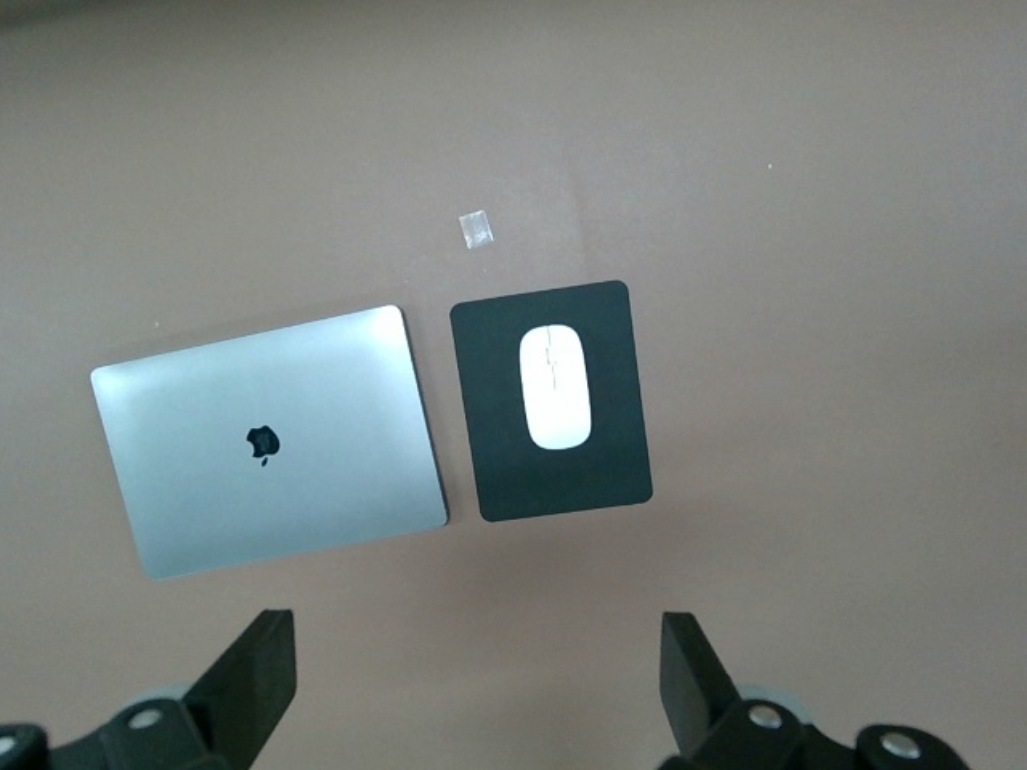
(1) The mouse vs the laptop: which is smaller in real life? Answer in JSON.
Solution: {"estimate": "mouse"}
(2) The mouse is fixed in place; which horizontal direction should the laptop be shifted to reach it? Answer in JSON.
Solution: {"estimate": "right"}
